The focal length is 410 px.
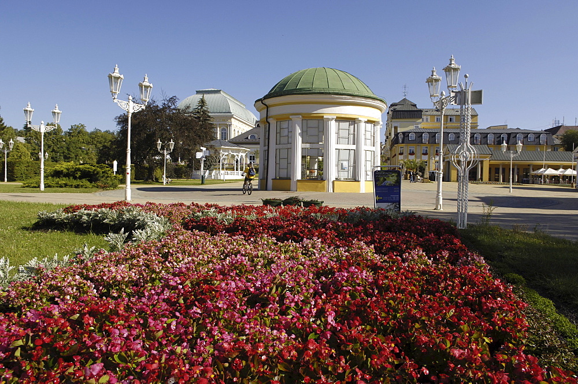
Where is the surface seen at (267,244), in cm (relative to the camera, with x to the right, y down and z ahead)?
(-32, 78, 611)

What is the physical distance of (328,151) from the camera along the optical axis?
2555cm

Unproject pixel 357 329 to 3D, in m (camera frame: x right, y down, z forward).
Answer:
(0.48, 0.97, 2.89)

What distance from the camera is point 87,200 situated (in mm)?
17656

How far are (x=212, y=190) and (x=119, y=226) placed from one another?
20450mm

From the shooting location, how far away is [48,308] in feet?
10.3

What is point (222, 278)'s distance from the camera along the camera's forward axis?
4039 millimetres

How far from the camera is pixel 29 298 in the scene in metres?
3.65

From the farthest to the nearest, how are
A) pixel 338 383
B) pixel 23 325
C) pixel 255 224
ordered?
1. pixel 255 224
2. pixel 23 325
3. pixel 338 383

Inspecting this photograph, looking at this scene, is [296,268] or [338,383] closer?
[338,383]

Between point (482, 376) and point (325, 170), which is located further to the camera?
point (325, 170)

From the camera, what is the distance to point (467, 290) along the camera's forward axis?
3875mm

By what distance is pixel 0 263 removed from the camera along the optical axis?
452 centimetres

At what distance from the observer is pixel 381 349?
99.9 inches

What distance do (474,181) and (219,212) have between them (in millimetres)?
65182

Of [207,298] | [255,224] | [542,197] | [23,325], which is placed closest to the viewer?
[23,325]

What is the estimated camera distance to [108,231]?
352 inches

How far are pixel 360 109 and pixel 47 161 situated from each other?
37.8 m

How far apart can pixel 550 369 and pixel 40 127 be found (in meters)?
30.9

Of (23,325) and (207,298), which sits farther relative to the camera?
(207,298)

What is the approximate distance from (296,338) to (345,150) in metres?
23.8

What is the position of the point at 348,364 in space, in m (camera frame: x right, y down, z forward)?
(0.36, 1.04, 2.46)

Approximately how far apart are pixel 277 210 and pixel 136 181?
39.4 metres
